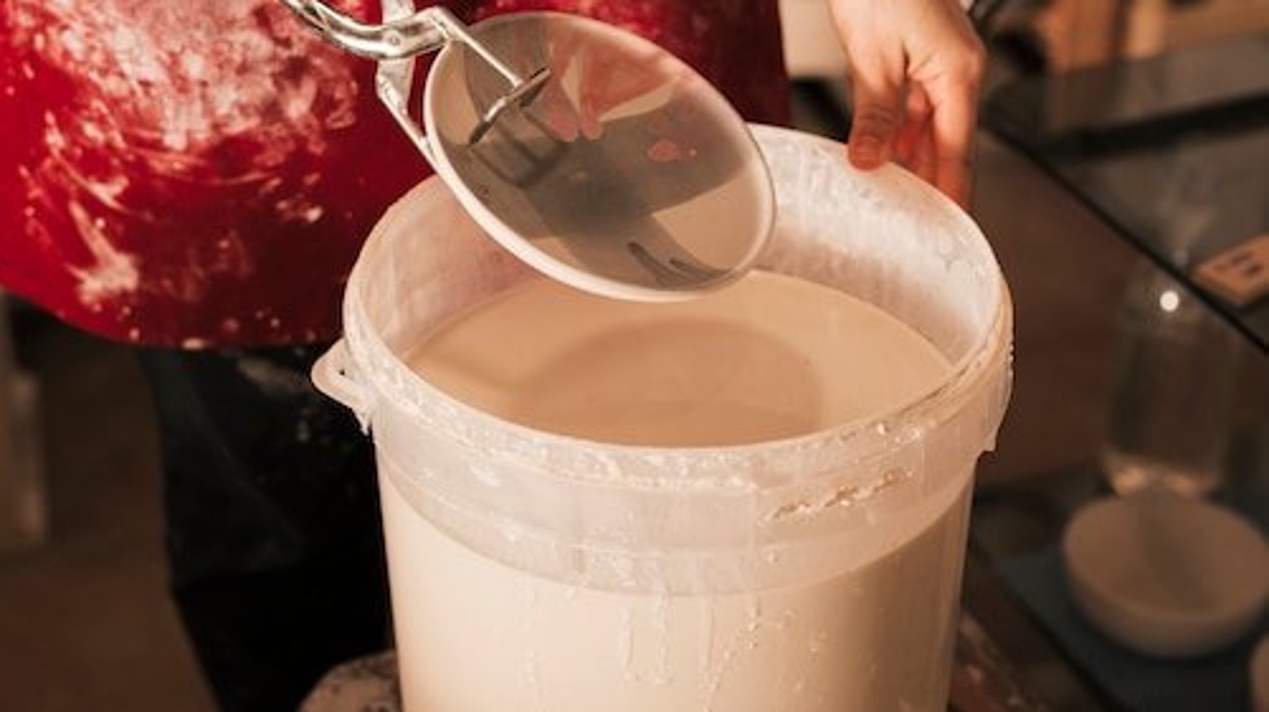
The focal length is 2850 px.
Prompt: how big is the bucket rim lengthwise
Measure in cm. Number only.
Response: 30

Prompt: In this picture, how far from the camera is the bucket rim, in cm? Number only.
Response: 127

